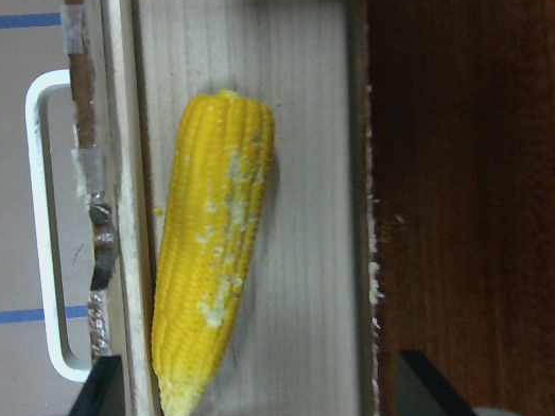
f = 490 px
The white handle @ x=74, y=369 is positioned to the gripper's left.
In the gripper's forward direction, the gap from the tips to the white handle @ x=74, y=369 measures 99 mm.
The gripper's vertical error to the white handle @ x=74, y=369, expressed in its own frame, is 50 mm down.
